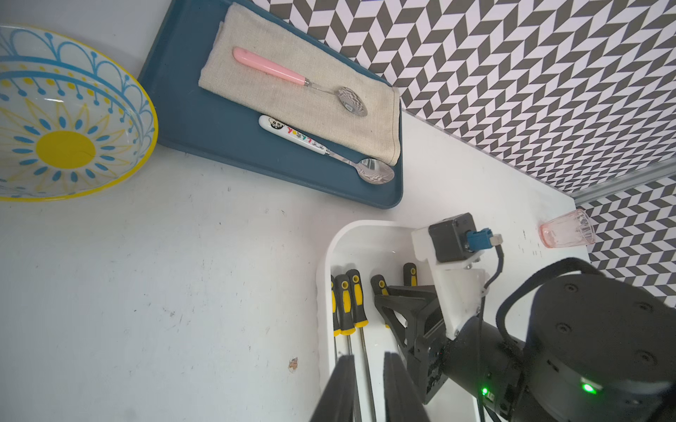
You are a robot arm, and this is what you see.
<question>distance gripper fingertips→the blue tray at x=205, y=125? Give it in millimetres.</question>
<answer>290 millimetres</answer>
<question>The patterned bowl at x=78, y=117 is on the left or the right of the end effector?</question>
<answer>Left</answer>
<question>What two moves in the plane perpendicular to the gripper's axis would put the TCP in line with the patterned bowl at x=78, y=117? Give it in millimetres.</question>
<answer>253 millimetres to the left / 71 millimetres up</answer>
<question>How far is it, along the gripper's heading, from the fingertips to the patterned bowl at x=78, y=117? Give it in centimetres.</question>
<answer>17.3 centimetres</answer>
